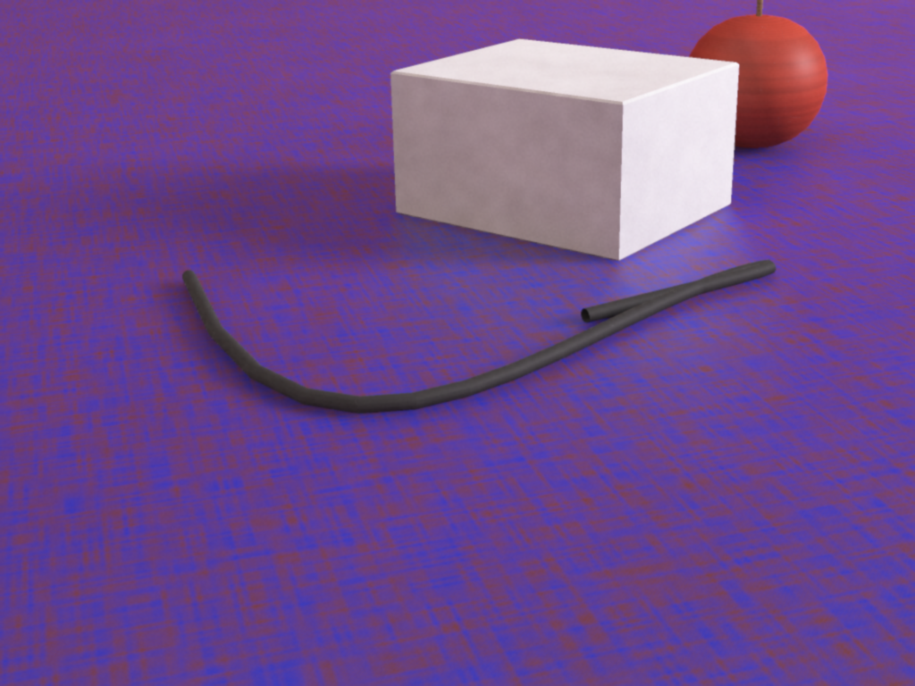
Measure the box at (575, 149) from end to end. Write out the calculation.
True size ≈ 12.7 cm
Edge pixels: (393, 130), (732, 167)
Size in pixels = √((732 - 393)² + (167 - 130)²) = 341 px
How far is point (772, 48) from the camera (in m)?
0.552
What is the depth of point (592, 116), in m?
0.437
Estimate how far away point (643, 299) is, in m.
0.405
